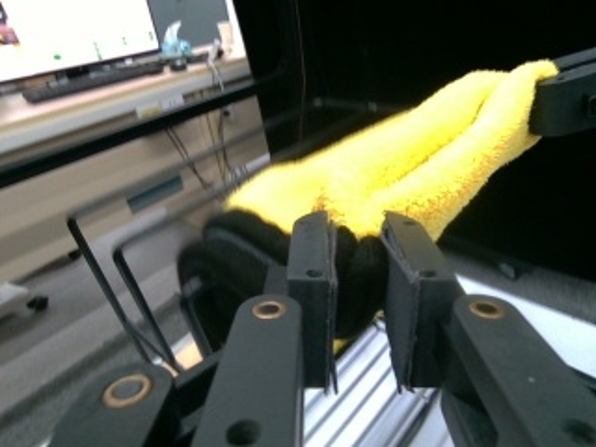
How far from the camera would you say the point at (379, 263) is?
1) 9 cm 2) 2 cm 3) 4 cm 4) 1 cm
-> 1
How far from the camera would you say the point at (136, 95) is?
1) 130 cm 2) 569 cm 3) 272 cm 4) 62 cm
-> 1
How far from the camera would you say the point at (13, 345) is?
1) 147 cm 2) 45 cm 3) 25 cm 4) 81 cm
-> 1
How far from the camera would you say the point at (490, 114) is?
1) 35 cm 2) 76 cm 3) 7 cm 4) 16 cm
-> 4
How far from the camera would you say the point at (330, 47) is?
1) 135 cm 2) 245 cm
-> 1
How far from the camera would you say the point at (311, 95) is?
1) 468 cm 2) 139 cm 3) 312 cm 4) 208 cm
-> 2
